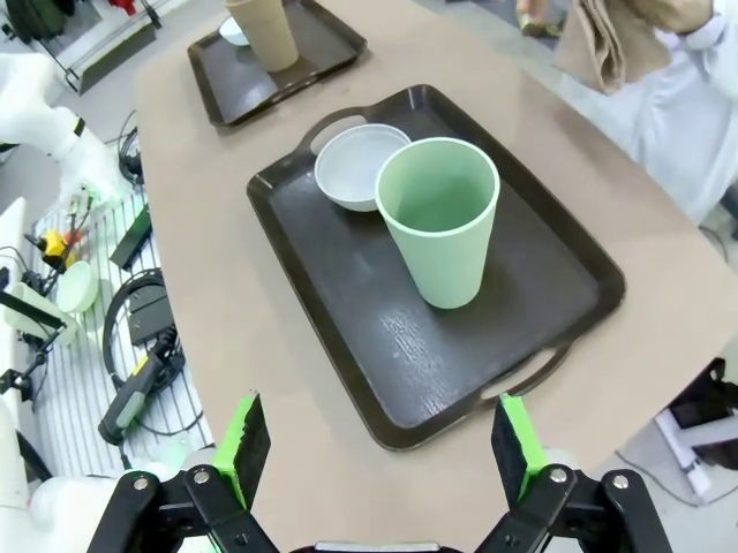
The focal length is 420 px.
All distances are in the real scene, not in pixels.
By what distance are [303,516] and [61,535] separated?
0.25 metres

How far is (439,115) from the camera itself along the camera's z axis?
0.52 meters

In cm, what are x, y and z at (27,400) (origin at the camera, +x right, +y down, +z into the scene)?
(-76.2, 25.2, 66.9)

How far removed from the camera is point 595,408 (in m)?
0.34

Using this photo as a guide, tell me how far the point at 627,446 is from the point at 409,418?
102.5 centimetres

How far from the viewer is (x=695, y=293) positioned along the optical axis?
14.03 inches

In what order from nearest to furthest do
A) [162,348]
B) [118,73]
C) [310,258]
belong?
[310,258] → [162,348] → [118,73]

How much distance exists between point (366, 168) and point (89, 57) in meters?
4.28

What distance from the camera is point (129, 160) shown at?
0.84m

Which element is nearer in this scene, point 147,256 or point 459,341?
point 459,341

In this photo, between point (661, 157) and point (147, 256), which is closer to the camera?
point (661, 157)

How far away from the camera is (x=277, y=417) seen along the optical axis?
0.41m

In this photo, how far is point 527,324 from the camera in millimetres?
386

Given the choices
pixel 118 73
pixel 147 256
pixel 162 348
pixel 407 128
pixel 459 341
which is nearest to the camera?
pixel 459 341

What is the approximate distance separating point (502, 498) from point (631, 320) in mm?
214

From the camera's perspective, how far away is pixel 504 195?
1.472 ft

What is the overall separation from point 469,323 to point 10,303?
70.8 centimetres

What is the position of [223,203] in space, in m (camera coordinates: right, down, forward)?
(-0.207, -0.114, 0.545)

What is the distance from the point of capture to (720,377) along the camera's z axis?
0.79m

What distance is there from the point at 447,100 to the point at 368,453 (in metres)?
0.43

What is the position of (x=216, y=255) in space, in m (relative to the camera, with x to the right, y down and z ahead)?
(-0.202, -0.039, 0.510)

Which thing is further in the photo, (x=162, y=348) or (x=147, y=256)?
(x=147, y=256)

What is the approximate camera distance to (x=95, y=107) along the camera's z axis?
8.605 ft
